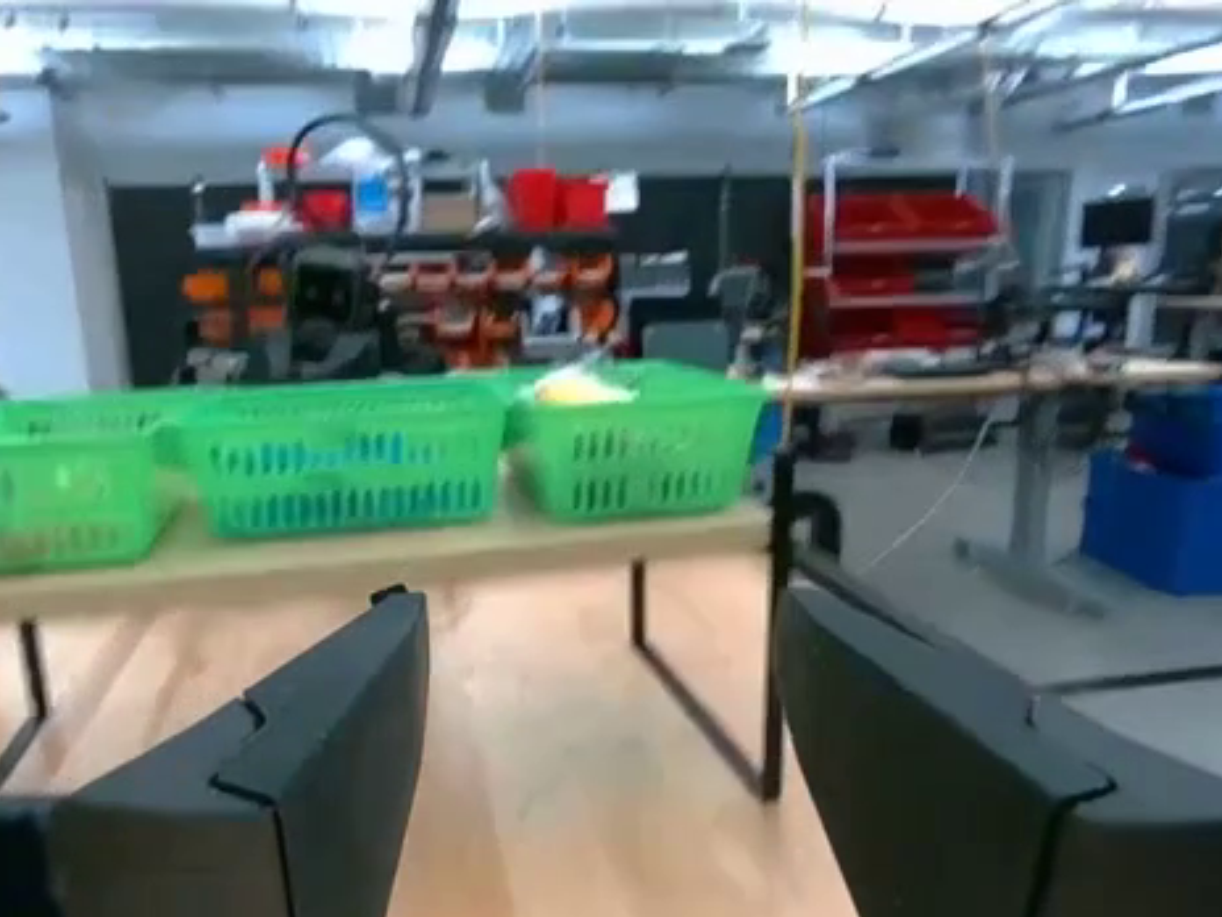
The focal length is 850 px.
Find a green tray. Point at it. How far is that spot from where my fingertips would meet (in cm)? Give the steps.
Where the fingertips would meet: pixel (600, 623), depth ≈ 10.9 cm
Green tray: pixel (335, 457), depth ≈ 37.5 cm
Forward = object depth - fingertip depth = 37.5 - 10.9 = 26.6 cm
Right of the fingertips ≈ -9.1 cm
Down from the fingertips ≈ -2.8 cm
Distance = sqrt(forward^2 + right^2 + down^2) = sqrt(26.6^2 + (-9.1)^2 + (-2.8)^2) = 28.3 cm
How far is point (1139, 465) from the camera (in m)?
2.768
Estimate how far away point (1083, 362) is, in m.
2.599
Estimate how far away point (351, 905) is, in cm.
7.4
